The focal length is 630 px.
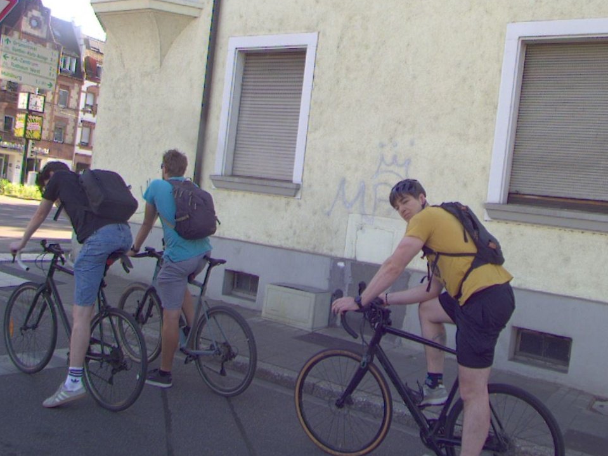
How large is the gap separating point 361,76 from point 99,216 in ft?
13.9

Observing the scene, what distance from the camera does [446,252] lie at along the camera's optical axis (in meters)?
3.61

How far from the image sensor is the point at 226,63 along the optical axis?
8961mm

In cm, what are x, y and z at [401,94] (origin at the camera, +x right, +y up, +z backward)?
(117, 153, -739)

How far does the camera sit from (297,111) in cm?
843

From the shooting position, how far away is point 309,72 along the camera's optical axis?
8.07 metres

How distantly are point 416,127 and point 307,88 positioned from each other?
1.64 m

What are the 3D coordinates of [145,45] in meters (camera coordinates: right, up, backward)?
(-2.43, 2.70, -9.77)

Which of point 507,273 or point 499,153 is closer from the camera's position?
point 507,273

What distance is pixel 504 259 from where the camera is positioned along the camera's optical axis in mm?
3623

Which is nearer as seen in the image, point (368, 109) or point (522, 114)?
point (522, 114)

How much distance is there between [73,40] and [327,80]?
2716 inches

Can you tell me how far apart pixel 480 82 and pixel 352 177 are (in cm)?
187

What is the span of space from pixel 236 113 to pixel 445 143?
10.7ft

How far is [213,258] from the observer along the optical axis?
5.39 metres

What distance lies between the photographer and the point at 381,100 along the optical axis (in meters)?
7.53

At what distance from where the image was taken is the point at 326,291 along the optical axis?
780cm

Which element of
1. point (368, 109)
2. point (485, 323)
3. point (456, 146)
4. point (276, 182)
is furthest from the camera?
point (276, 182)

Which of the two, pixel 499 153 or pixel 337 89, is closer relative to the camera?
pixel 499 153

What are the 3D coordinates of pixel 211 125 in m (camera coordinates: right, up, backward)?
(-1.31, 1.41, -9.06)

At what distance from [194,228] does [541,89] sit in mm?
4053

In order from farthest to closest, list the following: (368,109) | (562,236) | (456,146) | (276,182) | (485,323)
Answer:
1. (276,182)
2. (368,109)
3. (456,146)
4. (562,236)
5. (485,323)

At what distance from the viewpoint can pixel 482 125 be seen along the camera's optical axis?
6810 millimetres
